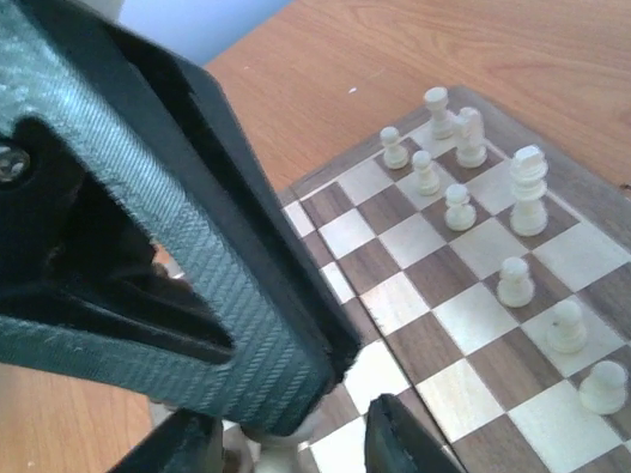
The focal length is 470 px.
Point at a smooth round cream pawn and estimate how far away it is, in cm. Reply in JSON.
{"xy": [602, 392], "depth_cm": 17.8}
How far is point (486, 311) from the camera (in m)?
0.233
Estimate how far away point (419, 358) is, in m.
0.233
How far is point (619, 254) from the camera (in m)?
0.222
